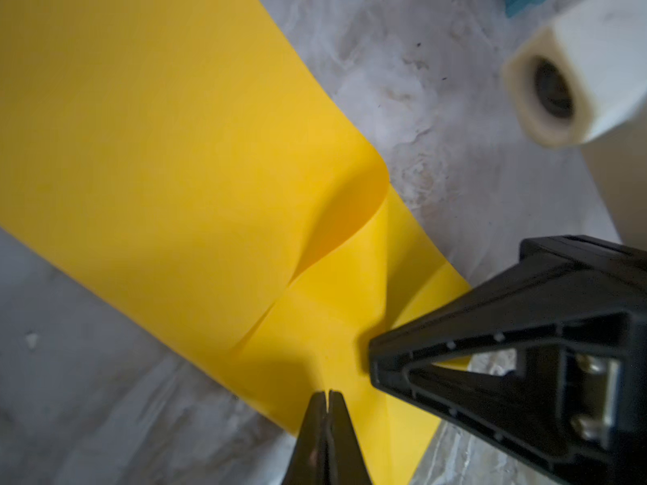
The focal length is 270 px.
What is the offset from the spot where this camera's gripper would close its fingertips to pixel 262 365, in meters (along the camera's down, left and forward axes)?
(-0.015, 0.022, 0.001)

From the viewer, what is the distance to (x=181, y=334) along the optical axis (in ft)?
0.274

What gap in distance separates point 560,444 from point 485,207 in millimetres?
106

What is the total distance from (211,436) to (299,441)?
35mm

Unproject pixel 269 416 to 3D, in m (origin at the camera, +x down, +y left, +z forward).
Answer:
(0.057, 0.019, 0.094)

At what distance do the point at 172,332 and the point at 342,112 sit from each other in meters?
0.096

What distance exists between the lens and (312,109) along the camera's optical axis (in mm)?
105

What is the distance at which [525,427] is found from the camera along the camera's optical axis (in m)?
0.092

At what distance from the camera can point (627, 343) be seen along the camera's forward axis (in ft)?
0.225

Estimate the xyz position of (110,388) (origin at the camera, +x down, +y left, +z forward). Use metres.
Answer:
(0.038, 0.060, 0.076)

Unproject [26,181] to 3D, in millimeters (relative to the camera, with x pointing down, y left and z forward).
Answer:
(-14, 74, 70)

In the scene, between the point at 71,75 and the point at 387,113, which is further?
the point at 387,113

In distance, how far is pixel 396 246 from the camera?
4.79 inches

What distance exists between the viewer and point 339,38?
0.113 meters

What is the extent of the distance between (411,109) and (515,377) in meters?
0.119

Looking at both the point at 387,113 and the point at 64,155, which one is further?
the point at 387,113

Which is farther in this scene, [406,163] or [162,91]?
[406,163]

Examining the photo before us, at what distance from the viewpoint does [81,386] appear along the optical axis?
7.3cm

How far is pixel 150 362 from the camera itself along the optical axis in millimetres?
80

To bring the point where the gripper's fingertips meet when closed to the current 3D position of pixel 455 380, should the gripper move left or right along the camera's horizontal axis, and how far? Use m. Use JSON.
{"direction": "right", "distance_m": 0.052}

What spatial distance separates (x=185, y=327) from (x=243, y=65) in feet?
0.268

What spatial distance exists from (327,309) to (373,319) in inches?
0.87

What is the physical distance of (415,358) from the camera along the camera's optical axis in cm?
9.8

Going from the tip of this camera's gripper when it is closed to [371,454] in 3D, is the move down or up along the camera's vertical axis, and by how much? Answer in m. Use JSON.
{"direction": "down", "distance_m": 0.027}

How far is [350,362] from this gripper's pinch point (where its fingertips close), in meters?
0.021
